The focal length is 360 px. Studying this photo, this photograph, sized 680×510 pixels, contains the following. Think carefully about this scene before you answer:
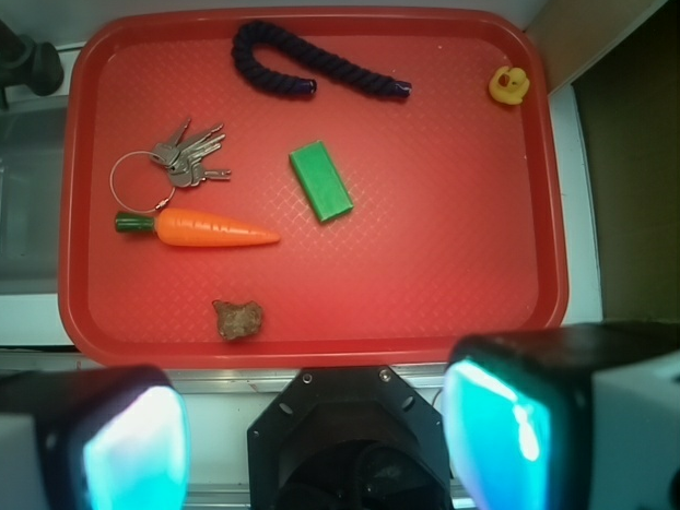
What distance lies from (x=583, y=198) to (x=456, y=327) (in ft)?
0.547

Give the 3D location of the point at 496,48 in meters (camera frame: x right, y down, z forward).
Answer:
(0.145, -0.190, 0.328)

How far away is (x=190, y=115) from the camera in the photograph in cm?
30.0

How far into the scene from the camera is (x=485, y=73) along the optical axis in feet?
1.066

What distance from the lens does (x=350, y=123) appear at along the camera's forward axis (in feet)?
1.016

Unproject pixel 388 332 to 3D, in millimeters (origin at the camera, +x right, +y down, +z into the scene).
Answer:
(39, 63, 293)

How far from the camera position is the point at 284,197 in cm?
29.8

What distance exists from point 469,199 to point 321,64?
17.0 centimetres

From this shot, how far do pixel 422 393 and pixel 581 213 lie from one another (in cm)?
21.2

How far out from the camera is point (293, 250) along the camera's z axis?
294mm

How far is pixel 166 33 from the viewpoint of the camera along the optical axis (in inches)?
11.86

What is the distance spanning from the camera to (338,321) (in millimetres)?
291

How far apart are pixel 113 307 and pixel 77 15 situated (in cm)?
26.4

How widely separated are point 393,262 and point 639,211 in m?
0.199

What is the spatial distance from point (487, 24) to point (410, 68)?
0.081 m

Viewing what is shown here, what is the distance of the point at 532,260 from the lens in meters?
0.309

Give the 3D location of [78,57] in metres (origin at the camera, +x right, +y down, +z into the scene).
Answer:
(-0.229, -0.175, 0.286)

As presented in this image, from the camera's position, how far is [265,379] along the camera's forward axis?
0.917 feet
